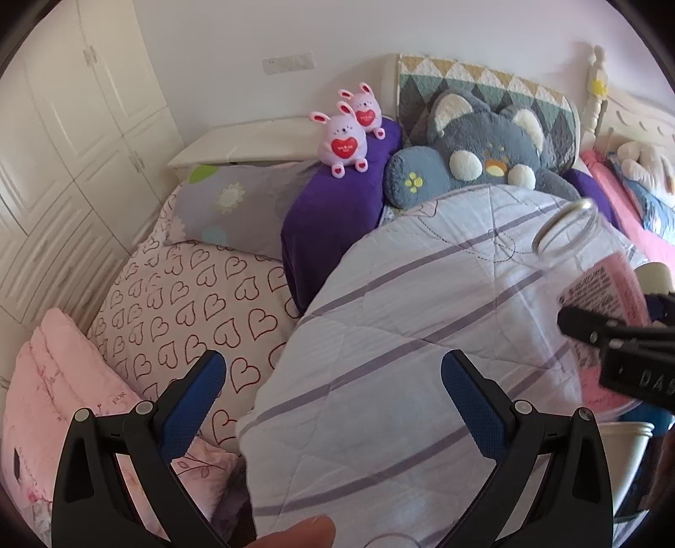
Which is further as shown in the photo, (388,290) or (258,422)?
(388,290)

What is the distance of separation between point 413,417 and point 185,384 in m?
0.130

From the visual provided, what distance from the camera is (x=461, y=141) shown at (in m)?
0.592

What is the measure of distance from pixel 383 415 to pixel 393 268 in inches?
4.48

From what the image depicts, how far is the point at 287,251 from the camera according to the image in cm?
53.7

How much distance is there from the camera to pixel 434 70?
598mm

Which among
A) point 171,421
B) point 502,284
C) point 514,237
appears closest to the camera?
point 171,421

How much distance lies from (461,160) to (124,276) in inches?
52.77

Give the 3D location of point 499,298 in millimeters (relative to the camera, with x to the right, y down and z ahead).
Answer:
(135, 17, 177)

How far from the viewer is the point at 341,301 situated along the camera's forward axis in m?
0.199

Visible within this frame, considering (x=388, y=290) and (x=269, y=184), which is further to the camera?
(x=269, y=184)

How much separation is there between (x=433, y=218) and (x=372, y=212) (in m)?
0.296

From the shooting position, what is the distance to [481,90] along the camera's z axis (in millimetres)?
561

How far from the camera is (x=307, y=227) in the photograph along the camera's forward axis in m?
0.489

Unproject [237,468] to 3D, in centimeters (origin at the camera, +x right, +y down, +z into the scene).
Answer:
(-21.9, 44.4, 45.4)

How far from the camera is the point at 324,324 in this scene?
190 mm

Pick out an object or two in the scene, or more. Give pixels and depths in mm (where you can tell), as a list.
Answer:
- striped quilt [401, 337]: 172 mm
- cup [591, 270]
- heart-print sheet [186, 308]: 742 mm

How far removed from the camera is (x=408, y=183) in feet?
2.093
